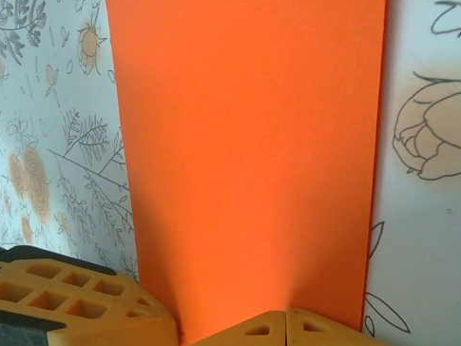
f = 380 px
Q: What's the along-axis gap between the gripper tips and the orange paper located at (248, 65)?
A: 2.2 centimetres
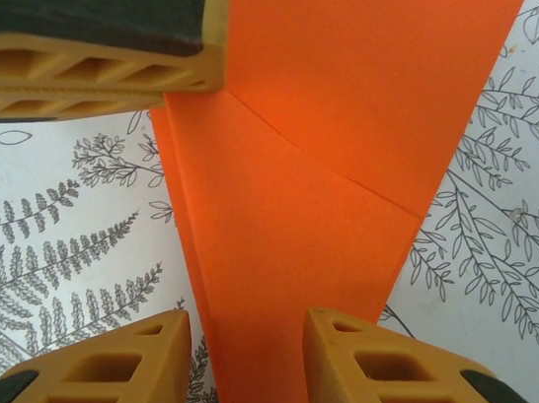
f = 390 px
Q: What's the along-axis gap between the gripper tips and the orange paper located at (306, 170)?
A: 3.5 centimetres
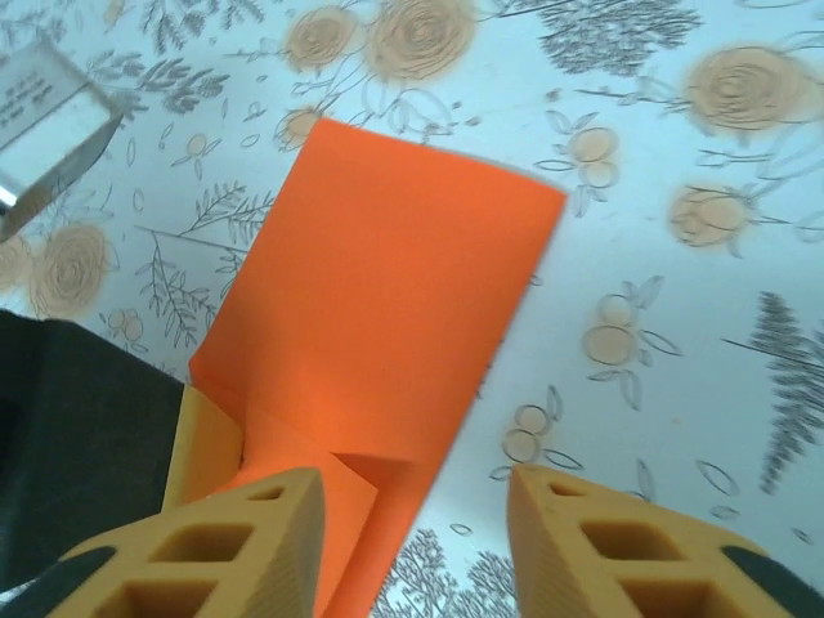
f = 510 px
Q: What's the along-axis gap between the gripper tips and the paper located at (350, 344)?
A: 7.3 centimetres
